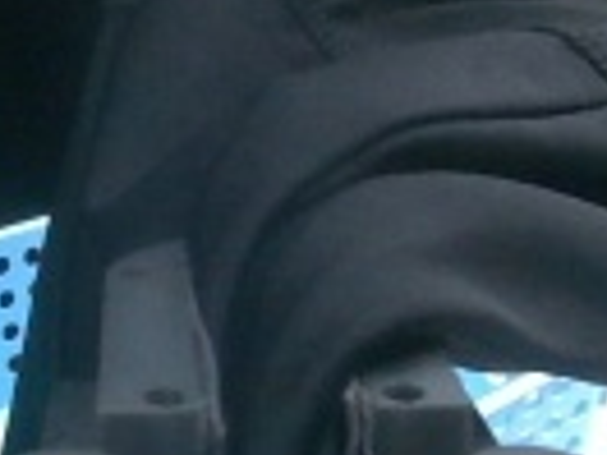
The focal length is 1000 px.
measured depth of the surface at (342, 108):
0.116 m
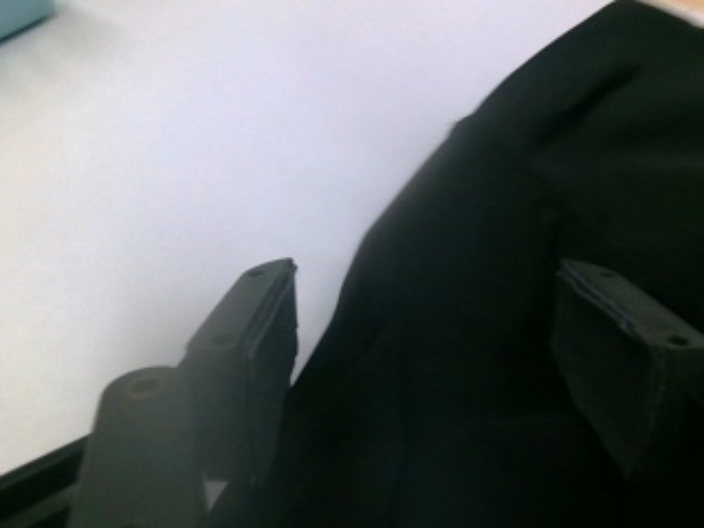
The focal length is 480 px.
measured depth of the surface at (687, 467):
0.065 m
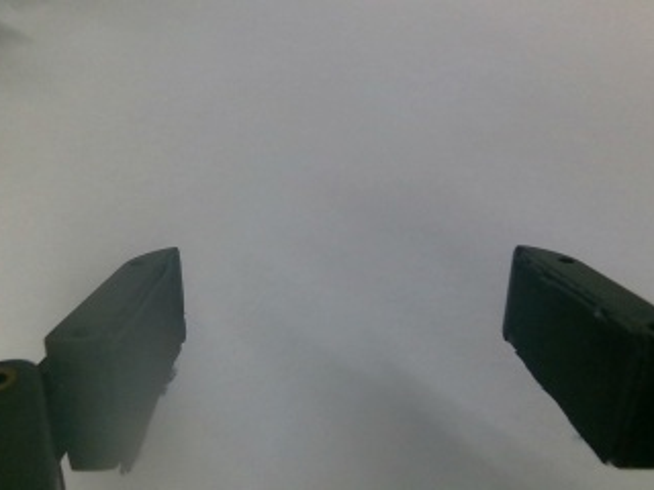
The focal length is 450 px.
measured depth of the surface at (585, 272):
0.085 m
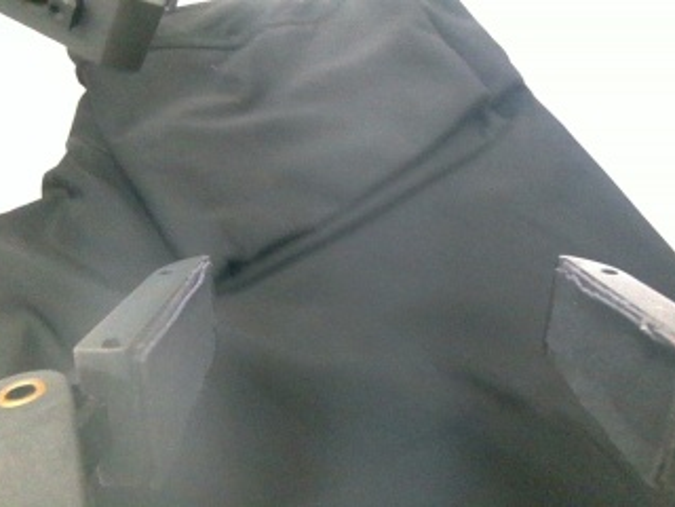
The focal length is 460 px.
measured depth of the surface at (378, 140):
0.185 m
